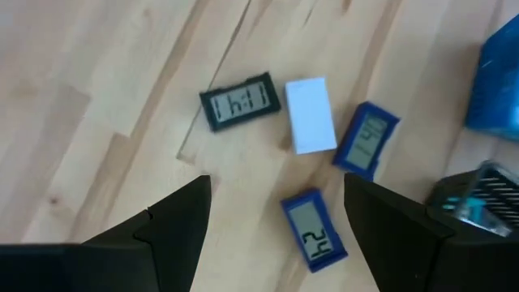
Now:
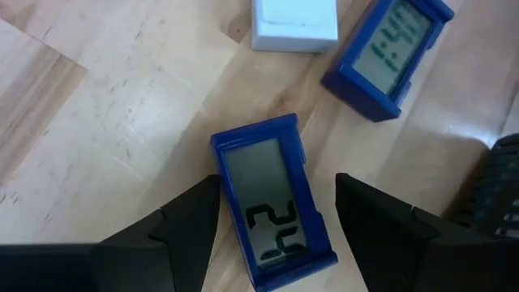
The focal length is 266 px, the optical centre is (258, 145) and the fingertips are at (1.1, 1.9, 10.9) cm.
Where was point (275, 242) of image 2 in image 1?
[317, 249]
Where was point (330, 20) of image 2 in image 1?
[331, 139]
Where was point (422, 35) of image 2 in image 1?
[383, 132]
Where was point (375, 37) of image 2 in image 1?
[356, 140]
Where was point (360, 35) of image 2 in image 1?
[348, 141]
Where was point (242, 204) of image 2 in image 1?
[299, 232]
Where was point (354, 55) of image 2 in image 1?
[346, 153]
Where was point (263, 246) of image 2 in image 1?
[312, 251]
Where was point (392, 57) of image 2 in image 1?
[367, 148]
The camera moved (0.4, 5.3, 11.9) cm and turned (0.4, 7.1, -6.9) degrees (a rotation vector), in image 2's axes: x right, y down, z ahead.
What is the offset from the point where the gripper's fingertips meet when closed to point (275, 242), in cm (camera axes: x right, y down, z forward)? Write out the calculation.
In image 1: (317, 249)
Lens distortion: small, but the parallax is too slight for a reliable depth
Depth ~ 10.3 cm
Right of the camera = (x - centre x) * depth / focal length = (275 - 258) * 10.3 / 266 = 0.7 cm
Down from the camera = (y - centre y) * depth / focal length = (242 - 145) * 10.3 / 266 = 3.8 cm
From the fingertips = (right, down, depth) - fingertips = (0.7, 3.8, 10.3) - (1.1, 1.9, 10.9) = (-0.4, 1.9, -0.6) cm
Is that point where the fingertips would close? maybe
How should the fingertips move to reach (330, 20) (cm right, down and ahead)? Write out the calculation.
In image 1: (331, 139)
Lens distortion: small
Without the rotation = (331, 139) rotated by (-0.4, -7.1, 6.9) degrees = (297, 148)
Parallax in y = 148 - 20 = 128 px
Pixels from centre = 148 - 145 = 3 px
Depth = (focal length * move down - pixels from centre * move ahead) / parallax = (266 * 5.3 - 3 * 11.9) / 128 = (1409.8 - 35.7) / 128 = 1374.1 / 128 = 10.7 cm
Right of the camera = (x - centre x) * depth / focal length = (330 - 258) * 10.7 / 266 = 2.9 cm
Down from the camera = (y - centre y) * depth / focal length = (20 - 145) * 10.7 / 266 = -5.0 cm
From the fingertips = (right, down, depth) - fingertips = (2.9, -5.0, 10.7) - (1.1, 1.9, 10.9) = (1.8, -6.9, -0.2) cm
Is that point where the fingertips would close? no
